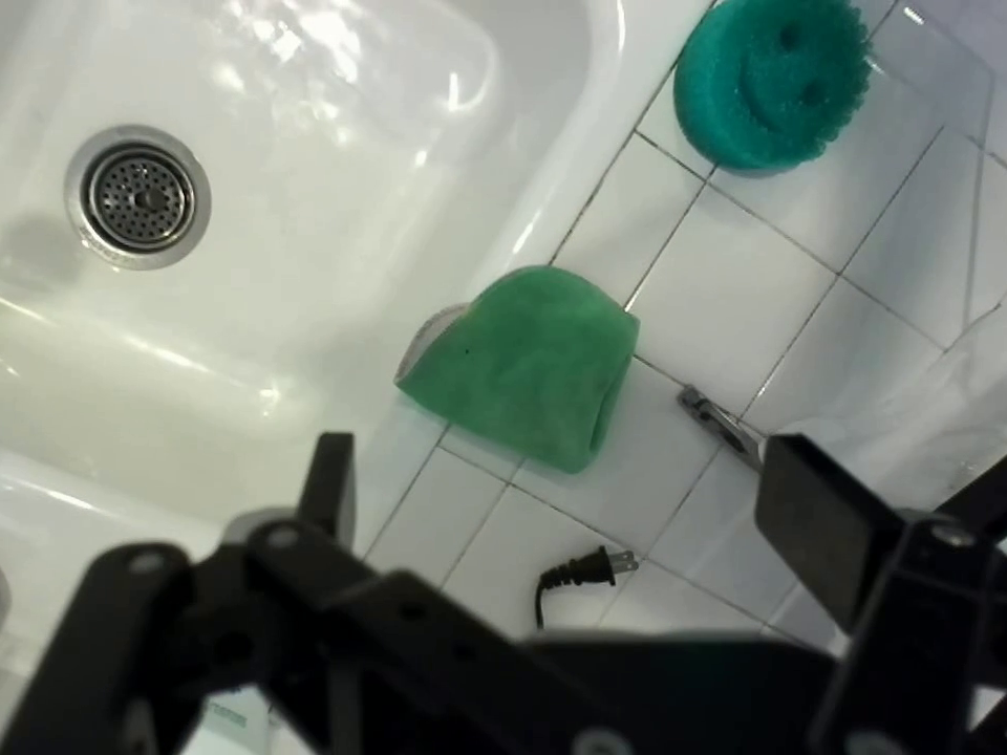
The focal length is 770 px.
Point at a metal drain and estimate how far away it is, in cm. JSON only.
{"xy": [137, 190], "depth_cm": 62.4}
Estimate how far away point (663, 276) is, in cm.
47.6
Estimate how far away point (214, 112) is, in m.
0.618
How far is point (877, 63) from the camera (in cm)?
46.3
